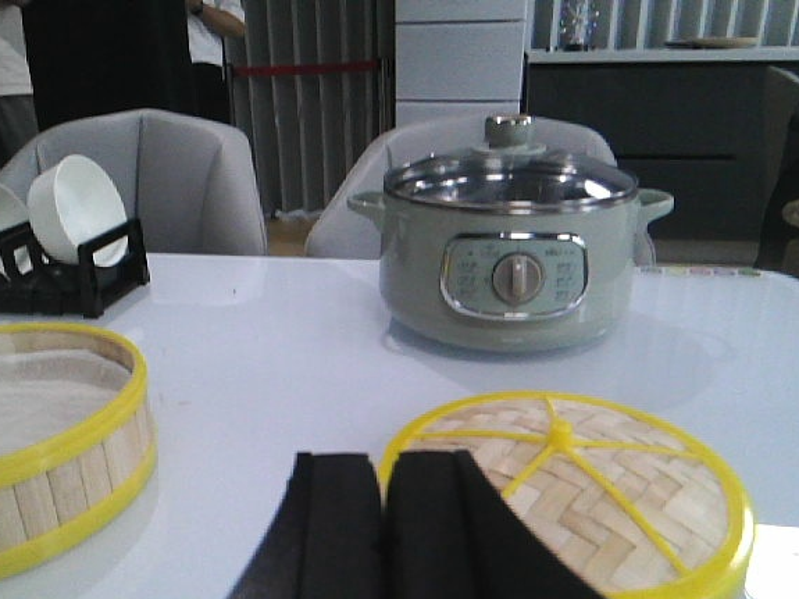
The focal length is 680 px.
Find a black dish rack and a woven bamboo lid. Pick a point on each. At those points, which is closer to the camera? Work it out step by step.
Black dish rack: pixel (57, 288), depth ≈ 73.6 cm
Woven bamboo lid: pixel (623, 494), depth ≈ 38.2 cm
Depths: 38.2 < 73.6
Answer: woven bamboo lid
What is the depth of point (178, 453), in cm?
48.7
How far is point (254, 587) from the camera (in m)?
0.080
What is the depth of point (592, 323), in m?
0.599
